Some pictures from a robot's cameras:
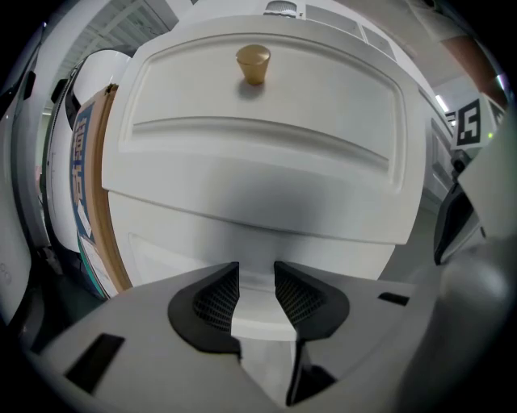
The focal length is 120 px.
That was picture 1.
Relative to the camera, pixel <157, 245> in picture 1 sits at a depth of 0.11 metres.
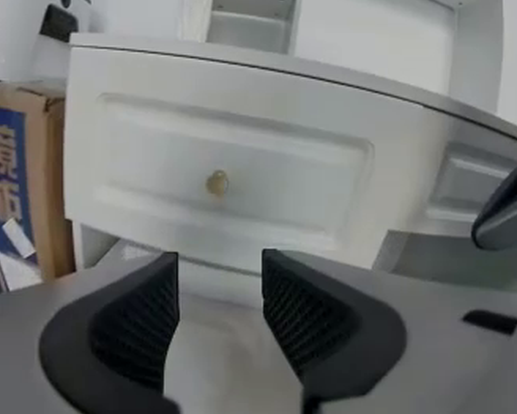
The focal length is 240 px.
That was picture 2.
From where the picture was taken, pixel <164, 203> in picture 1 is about 0.09 metres away.
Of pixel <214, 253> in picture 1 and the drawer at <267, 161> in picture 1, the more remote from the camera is pixel <214, 253> in picture 1.
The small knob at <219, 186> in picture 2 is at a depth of 0.23 metres.
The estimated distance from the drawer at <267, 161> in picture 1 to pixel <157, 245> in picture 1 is 0.15 metres.
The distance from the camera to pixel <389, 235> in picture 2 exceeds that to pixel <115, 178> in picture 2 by 0.06 metres.
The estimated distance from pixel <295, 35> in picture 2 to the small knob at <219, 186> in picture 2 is 0.47 metres.
